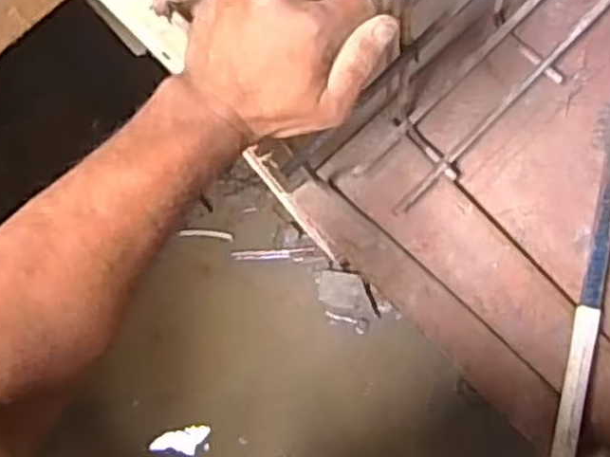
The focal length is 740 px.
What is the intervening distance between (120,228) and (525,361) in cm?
43.6

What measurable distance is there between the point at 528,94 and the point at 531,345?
0.27 meters

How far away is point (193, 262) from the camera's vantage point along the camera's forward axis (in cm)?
148.2

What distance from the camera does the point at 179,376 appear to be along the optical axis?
1.46 metres

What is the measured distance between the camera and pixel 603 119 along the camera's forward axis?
73.8cm

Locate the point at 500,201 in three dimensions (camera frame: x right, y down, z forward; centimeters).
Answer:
(20.4, -2.8, 74.4)

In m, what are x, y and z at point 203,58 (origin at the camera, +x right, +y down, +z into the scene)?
(-0.056, -0.102, 0.477)

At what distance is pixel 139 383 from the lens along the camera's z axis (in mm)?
1456

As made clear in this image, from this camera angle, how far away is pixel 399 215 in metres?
0.75

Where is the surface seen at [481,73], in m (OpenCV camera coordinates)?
(0.191, -0.165, 0.779)

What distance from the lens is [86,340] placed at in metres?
0.42

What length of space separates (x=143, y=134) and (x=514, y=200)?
0.42m

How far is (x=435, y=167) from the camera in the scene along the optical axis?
0.74 metres

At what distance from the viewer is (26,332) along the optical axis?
1.299ft

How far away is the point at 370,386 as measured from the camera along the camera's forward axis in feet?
4.50

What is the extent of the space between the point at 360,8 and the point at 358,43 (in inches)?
0.83
